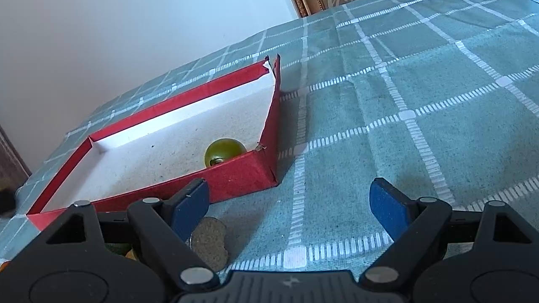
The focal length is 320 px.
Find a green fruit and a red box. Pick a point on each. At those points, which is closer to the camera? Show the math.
Green fruit: at (224, 149), depth ≈ 23.3 cm
Red box: at (238, 105), depth ≈ 37.1 cm
Comparison: 23.3 < 37.1
Closer to the camera: green fruit
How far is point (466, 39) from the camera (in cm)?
30.0
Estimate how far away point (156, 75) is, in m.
0.95
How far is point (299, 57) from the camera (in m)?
0.45
